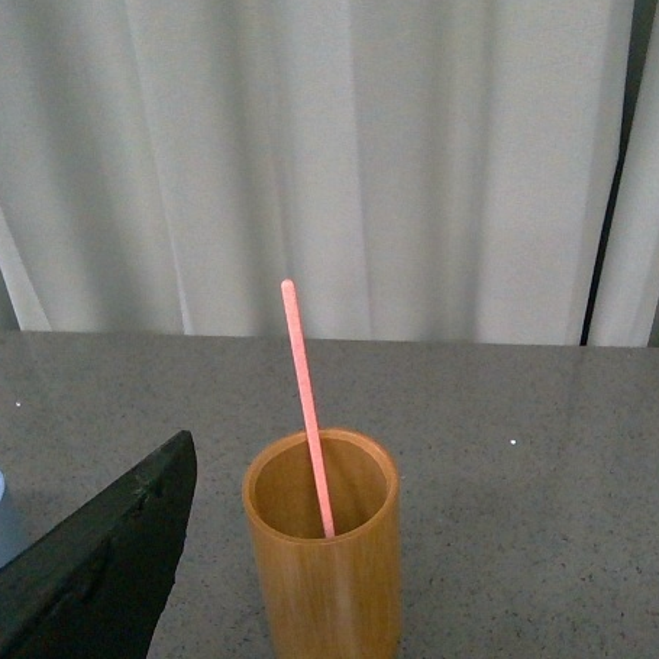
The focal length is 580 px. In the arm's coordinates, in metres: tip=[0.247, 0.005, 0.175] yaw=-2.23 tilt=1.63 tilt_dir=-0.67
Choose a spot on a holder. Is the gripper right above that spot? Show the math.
Holder: at (323, 558)
Spot straight below the gripper: below the image
Error right in the image ≈ -0.035 m
Error up in the image ≈ 0.108 m
Image right, in the arm's axes = (cos(yaw), sin(yaw)) = (cos(-2.23), sin(-2.23)) = (-0.612, -0.790)
Image up, in the arm's axes = (-sin(yaw), cos(yaw)) = (0.790, -0.612)
Move = error right * image right + error up * image up = -0.035 * (-0.612, -0.790) + 0.108 * (0.790, -0.612) = (0.107, -0.038) m
Goal = tip + move = (0.247, 0.005) + (0.107, -0.038) = (0.354, -0.033) m
Distance to move = sqrt(0.107^2 + (-0.038)^2) = 0.114 m
Lined up (within 0.02 m)? 0.114 >= 0.02, so no
